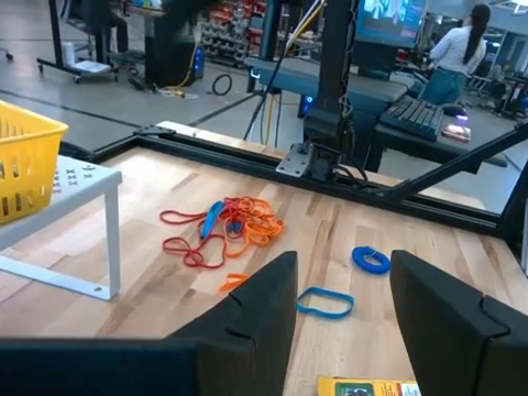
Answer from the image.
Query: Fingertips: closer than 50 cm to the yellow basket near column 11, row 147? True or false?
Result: True
